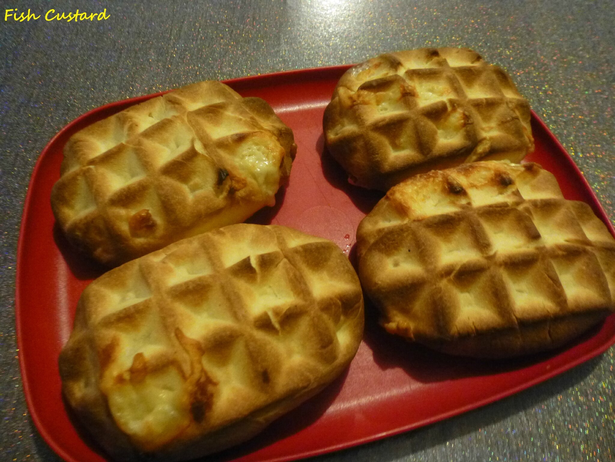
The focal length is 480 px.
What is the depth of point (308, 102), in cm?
29.2
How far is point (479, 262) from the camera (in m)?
0.209
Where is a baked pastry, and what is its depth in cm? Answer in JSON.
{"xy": [169, 170], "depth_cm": 21.8}
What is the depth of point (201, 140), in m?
0.226
